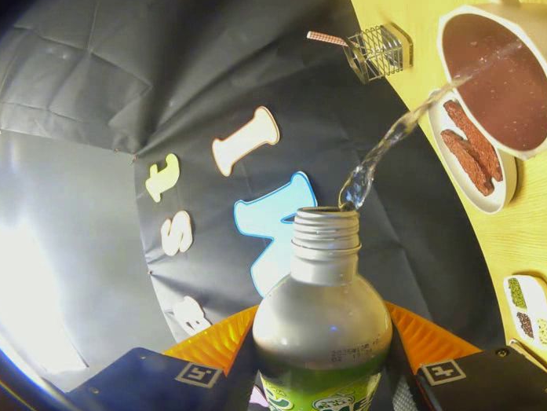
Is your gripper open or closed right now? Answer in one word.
Closed
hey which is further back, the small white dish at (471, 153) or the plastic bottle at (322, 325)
The small white dish is the farther one.
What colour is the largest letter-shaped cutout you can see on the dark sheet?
The largest letter-shaped cutout is light blue.
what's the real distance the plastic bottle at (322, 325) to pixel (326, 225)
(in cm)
It's about 4.5 cm.
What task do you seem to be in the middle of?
Pouring a clear liquid
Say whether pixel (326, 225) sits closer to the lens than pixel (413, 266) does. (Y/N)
Y
